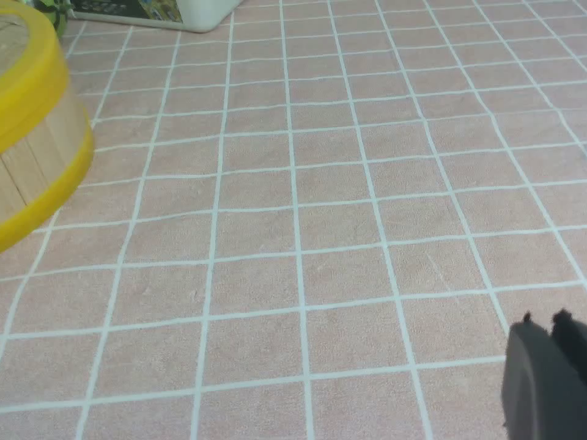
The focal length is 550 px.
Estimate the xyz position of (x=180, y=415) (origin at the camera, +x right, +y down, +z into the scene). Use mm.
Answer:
(-50, 87, 250)

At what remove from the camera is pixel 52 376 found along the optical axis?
0.883 ft

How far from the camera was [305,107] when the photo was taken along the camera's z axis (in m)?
0.43

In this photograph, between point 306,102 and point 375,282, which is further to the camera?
point 306,102

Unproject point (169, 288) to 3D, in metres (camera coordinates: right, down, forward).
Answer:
(-0.067, 0.037, 0.305)

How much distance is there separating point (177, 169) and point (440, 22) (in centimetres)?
30.4

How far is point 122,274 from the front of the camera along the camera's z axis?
31.5 cm

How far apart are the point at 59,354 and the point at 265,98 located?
0.829 feet

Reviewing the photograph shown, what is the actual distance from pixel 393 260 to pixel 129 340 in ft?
0.48

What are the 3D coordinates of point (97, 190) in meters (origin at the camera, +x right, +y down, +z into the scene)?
(-0.129, -0.020, 0.373)

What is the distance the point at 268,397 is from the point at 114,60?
0.37 meters

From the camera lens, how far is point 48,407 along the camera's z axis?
0.26 metres

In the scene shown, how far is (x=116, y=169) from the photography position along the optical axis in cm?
38.9

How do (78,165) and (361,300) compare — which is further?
(78,165)

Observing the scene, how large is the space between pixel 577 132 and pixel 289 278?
23.6 cm

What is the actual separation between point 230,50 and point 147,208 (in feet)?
0.71

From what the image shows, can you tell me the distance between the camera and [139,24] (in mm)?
559

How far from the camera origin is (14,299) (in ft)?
1.01

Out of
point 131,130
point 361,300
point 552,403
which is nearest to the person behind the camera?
point 552,403

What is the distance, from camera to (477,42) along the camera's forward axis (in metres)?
0.49

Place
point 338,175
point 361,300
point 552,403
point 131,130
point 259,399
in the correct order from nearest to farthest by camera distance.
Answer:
point 552,403, point 259,399, point 361,300, point 338,175, point 131,130

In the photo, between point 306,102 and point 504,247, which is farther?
point 306,102

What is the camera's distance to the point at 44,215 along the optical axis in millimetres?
351
